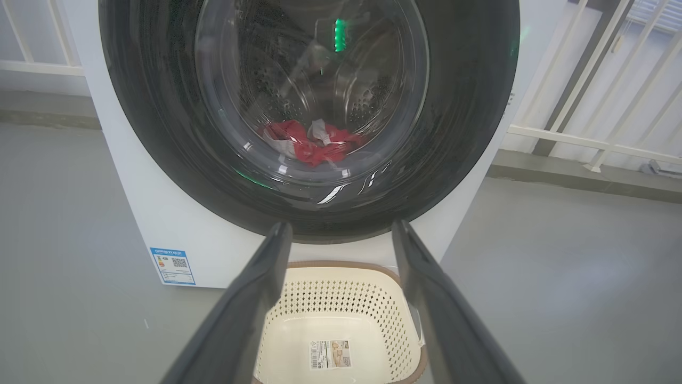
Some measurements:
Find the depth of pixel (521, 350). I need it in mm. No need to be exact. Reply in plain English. Measured from the camera, pixel (521, 350) is 592 mm away.
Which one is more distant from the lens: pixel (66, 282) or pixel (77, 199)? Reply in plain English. From the camera's viewpoint, the farther of pixel (66, 282) and pixel (77, 199) is pixel (77, 199).
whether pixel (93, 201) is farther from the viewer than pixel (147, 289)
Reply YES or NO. YES
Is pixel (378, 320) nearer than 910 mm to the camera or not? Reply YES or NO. YES
